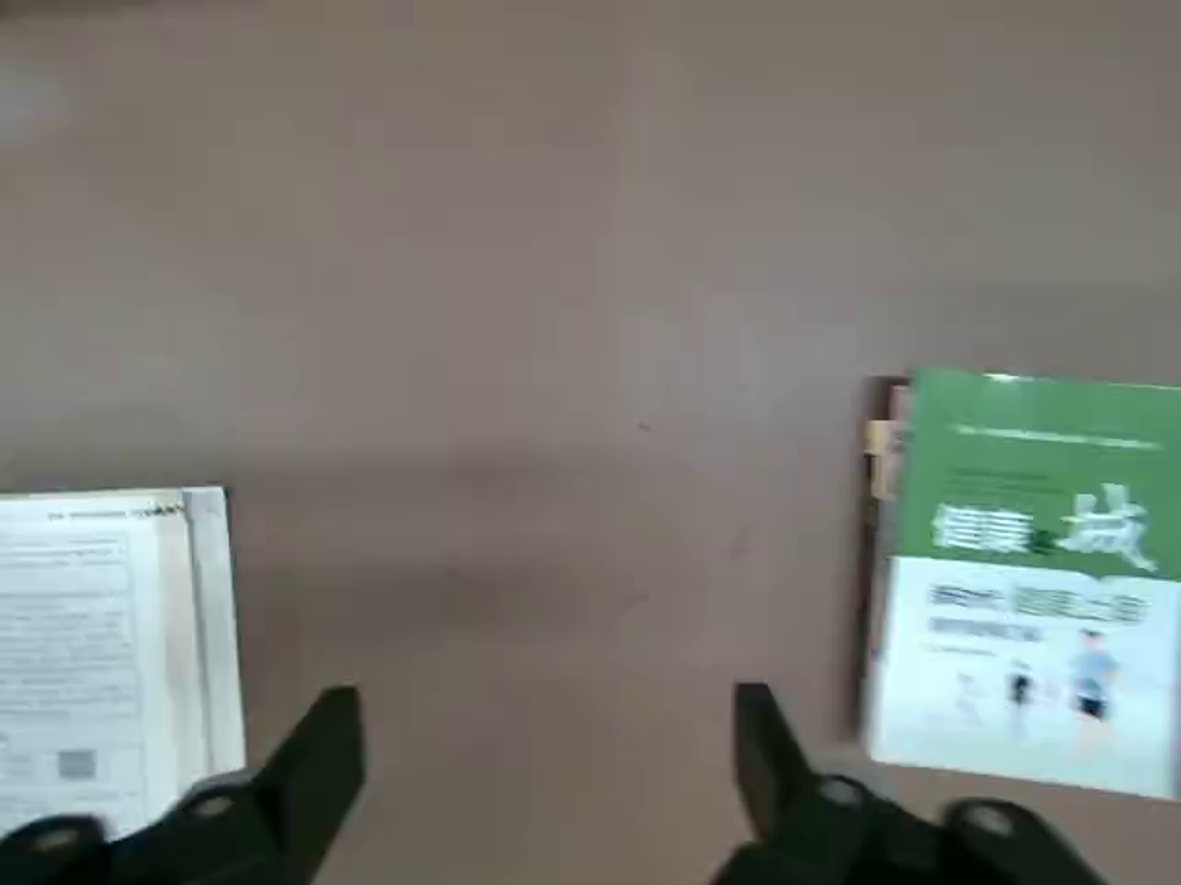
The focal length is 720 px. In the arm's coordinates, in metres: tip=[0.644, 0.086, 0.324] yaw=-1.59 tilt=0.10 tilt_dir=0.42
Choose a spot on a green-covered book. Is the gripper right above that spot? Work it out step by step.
Green-covered book: pixel (1025, 590)
Going straight down, the gripper lands at: (603, 518)
Gap right in the picture: about 0.250 m
Gap up in the picture: about -0.038 m
Picture right, in the arm's axes = (cos(yaw), sin(yaw)) = (cos(-1.59), sin(-1.59)) = (-0.019, -1.000)
Picture up, in the arm's axes = (-sin(yaw), cos(yaw)) = (1.000, -0.019)
Move = gap right * picture right + gap up * picture up = 0.250 * (-0.019, -1.000) + (-0.038) * (1.000, -0.019) = (-0.043, -0.249) m
Goal = tip + move = (0.644, 0.086) + (-0.043, -0.249) = (0.601, -0.163) m
Length of the move = sqrt((-0.043)^2 + (-0.249)^2) = 0.253 m
Lined up (within 0.02 m)? 0.253 >= 0.02, so no
